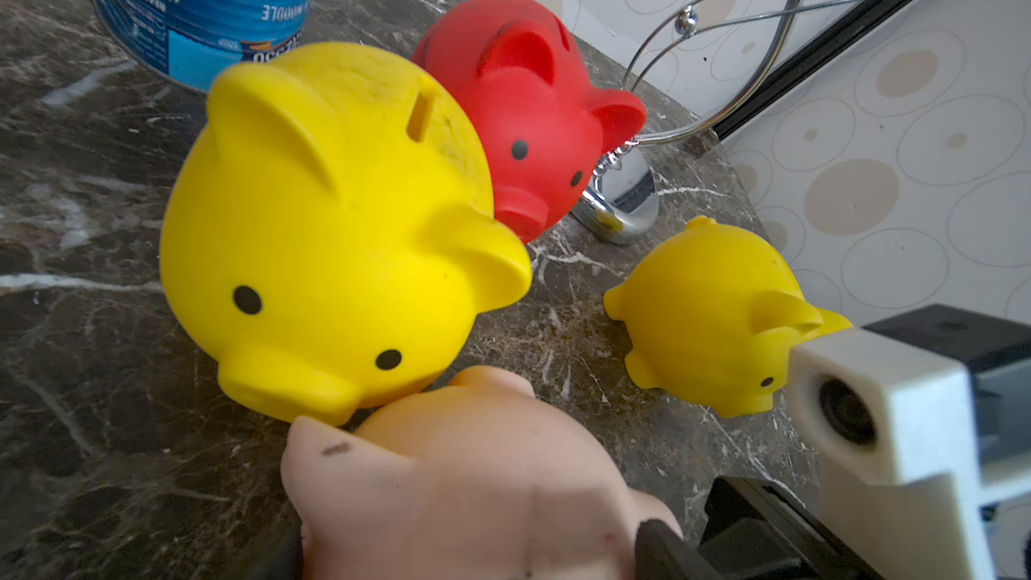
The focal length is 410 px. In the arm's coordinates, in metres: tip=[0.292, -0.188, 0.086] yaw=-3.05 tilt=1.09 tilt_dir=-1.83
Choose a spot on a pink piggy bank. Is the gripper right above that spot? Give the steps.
Pink piggy bank: at (468, 484)
Going straight down, the gripper lands at: (464, 544)
Error right in the image ≈ -0.005 m
Error up in the image ≈ 0.011 m
Image right, in the arm's axes = (cos(yaw), sin(yaw)) = (cos(-3.05), sin(-3.05)) = (-0.996, -0.091)
Image up, in the arm's axes = (-sin(yaw), cos(yaw)) = (0.091, -0.996)
Move = error right × image right + error up × image up = -0.005 × (-0.996, -0.091) + 0.011 × (0.091, -0.996) = (0.006, -0.011) m
Target = tip + move = (0.292, -0.188) + (0.006, -0.011) = (0.298, -0.199) m
Length of the move = √(0.006² + (-0.011)²) = 0.013 m
Lined up (within 0.02 m)? 0.013 < 0.02, so yes
